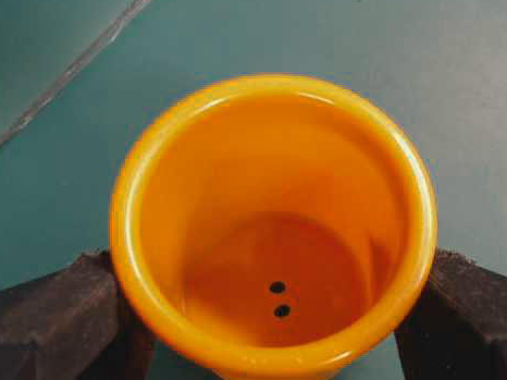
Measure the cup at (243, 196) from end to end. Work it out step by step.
Real size ≈ 5.6 cm
Endpoints: (161, 114), (383, 337)
Apparent size = sqrt((383 - 161)^2 + (337 - 114)^2) = 315 px
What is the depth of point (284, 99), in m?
0.13
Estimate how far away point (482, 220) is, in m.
0.18
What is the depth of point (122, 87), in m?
0.19
